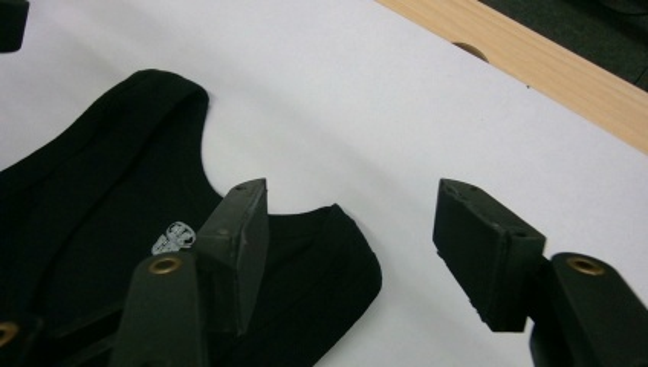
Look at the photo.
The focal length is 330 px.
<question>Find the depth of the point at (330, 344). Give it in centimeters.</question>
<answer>16.7</answer>
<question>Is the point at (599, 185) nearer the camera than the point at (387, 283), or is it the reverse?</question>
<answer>point at (387, 283)</answer>
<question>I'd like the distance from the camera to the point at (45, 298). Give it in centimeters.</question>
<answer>17.2</answer>
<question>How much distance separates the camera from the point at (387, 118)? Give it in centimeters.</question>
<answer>23.9</answer>
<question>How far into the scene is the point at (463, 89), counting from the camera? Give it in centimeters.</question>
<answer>25.5</answer>
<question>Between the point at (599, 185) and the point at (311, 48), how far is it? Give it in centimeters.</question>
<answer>23.2</answer>
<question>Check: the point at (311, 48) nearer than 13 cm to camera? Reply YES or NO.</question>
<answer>NO.</answer>
